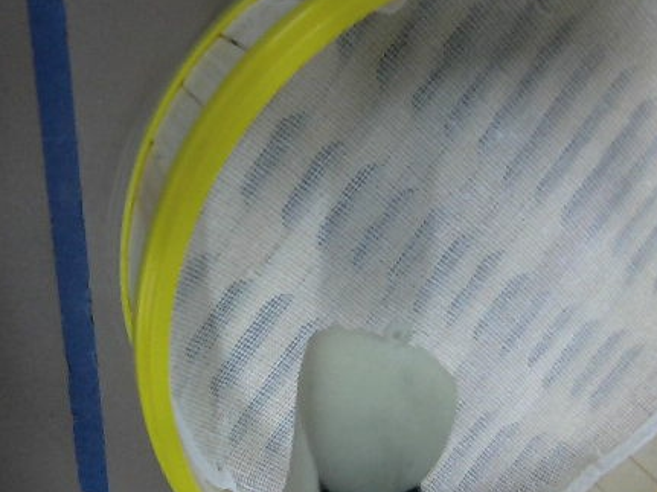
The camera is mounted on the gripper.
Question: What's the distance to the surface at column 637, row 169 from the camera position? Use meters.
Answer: Roughly 0.239 meters from the viewpoint.

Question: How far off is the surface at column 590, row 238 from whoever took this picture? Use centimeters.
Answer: Maybe 24.4 centimeters.

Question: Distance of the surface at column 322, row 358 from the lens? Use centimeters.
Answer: Estimated at 15.5 centimeters.

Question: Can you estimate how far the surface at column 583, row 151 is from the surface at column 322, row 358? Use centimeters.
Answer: I get 12.6 centimeters.

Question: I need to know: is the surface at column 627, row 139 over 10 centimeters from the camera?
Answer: yes

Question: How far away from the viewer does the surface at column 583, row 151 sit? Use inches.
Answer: The depth is 9.1 inches.

